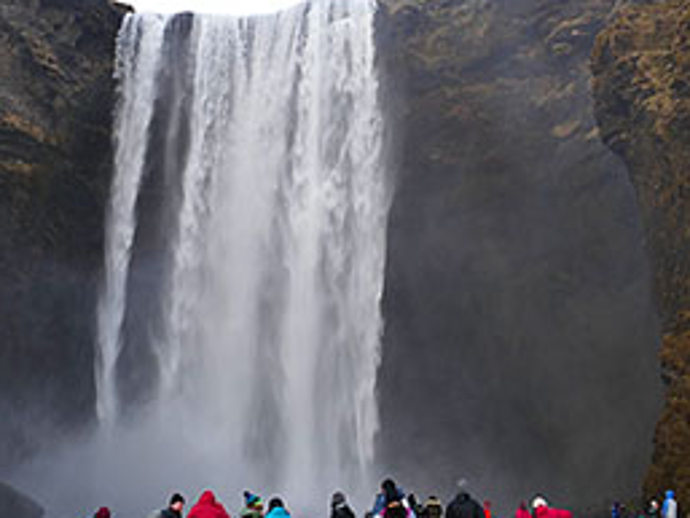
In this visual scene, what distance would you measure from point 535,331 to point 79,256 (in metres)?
27.5

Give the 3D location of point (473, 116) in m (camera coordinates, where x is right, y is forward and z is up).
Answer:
(6.89, 55.79, 7.80)

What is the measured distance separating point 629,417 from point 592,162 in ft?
40.8

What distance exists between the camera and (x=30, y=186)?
56923 mm

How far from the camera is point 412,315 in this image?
188 ft

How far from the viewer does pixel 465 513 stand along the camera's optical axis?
17088mm

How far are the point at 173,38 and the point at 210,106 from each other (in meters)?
5.81

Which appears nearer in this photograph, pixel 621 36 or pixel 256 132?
pixel 621 36

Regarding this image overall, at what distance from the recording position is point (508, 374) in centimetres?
5398

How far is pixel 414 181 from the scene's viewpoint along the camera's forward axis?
57.3m

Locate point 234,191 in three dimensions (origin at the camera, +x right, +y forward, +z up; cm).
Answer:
(-689, 6212, 419)

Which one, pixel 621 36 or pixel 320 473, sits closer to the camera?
pixel 621 36

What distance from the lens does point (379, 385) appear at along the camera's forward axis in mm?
57291

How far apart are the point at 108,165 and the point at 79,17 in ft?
32.5

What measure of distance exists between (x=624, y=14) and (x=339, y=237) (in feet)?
73.6

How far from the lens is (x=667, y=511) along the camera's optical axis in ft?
92.8

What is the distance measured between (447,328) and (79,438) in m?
23.3

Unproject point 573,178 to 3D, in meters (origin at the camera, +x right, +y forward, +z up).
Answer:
(11.32, 52.40, 4.12)

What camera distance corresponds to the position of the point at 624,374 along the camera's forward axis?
163 ft

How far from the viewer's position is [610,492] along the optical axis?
47.5m
